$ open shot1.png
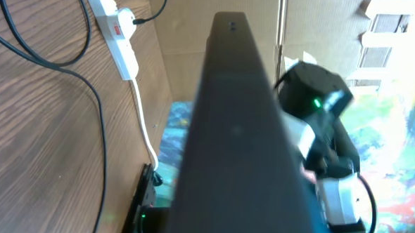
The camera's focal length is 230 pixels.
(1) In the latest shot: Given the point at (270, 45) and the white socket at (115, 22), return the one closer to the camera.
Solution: The white socket at (115, 22)
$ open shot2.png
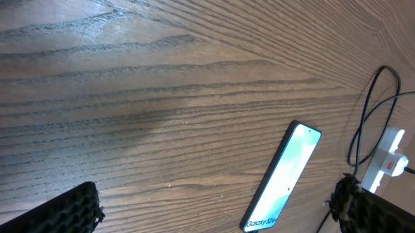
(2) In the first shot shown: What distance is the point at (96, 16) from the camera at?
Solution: 16.8 inches
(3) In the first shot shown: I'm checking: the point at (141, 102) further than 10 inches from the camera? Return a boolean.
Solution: True
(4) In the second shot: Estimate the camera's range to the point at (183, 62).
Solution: 6.3 inches
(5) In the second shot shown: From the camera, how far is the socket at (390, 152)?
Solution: 20.6 inches
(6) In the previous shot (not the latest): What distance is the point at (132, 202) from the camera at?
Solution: 20.9 inches
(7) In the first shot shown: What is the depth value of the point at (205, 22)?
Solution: 31.1 inches
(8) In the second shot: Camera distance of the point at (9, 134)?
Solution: 4.7 inches
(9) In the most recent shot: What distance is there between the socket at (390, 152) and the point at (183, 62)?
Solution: 23.1 inches
